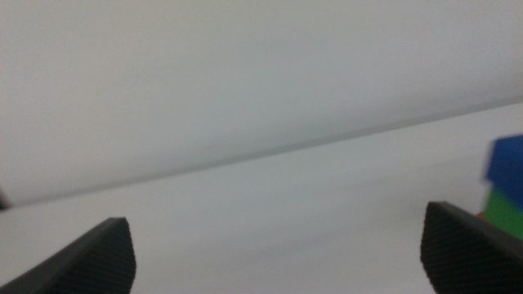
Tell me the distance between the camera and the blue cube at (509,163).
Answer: 34.9 cm
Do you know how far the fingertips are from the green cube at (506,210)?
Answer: 34.0 cm
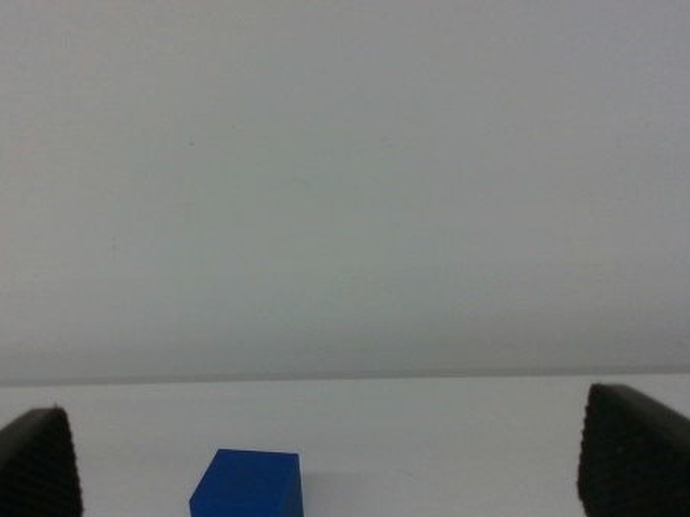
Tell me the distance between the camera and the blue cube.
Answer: 37.5 cm
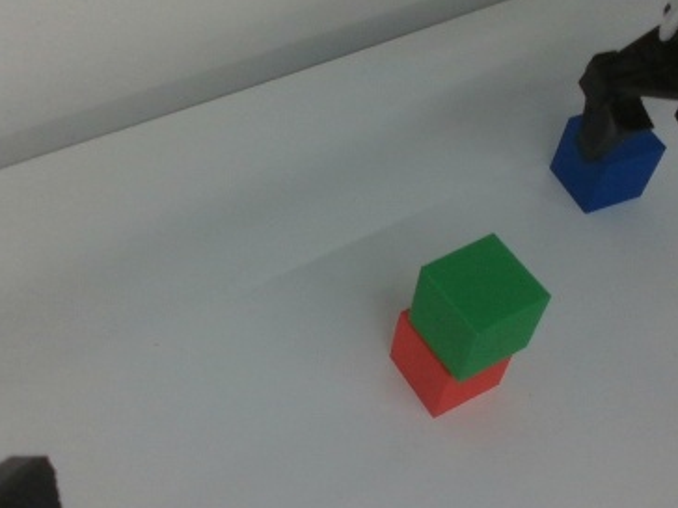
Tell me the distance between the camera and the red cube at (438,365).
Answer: 46.5 cm
